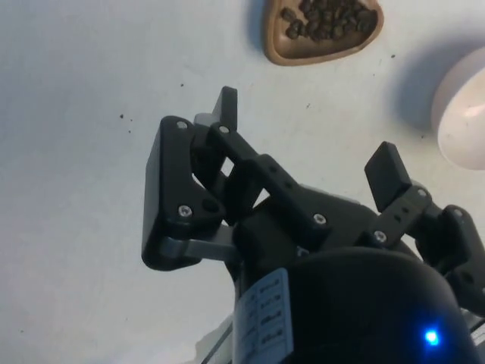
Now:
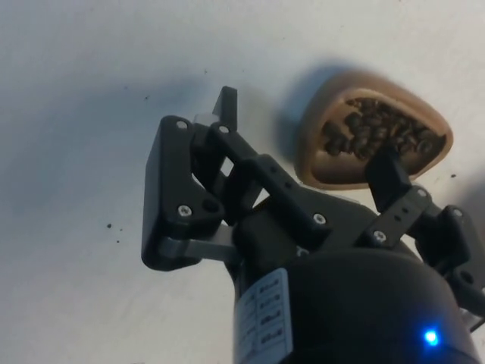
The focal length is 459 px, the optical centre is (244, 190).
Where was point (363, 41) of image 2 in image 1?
out of view
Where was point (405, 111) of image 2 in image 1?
out of view
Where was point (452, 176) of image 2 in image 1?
[392, 57]
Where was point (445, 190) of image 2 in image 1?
[388, 71]
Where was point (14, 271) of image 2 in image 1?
[46, 162]
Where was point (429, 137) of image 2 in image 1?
[365, 16]
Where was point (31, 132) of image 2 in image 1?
[55, 30]
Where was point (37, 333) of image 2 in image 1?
[66, 225]
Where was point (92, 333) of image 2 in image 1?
[111, 224]
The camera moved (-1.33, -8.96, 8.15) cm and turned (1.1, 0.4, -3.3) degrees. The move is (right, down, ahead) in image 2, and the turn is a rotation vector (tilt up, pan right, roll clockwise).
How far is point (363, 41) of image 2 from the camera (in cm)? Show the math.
Same point in image 1: out of view, so can't triangulate
Depth by eye ≈ 25.4 cm
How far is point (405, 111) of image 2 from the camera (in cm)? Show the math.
Same point in image 1: out of view, so can't triangulate
Depth by eye ≈ 25.7 cm
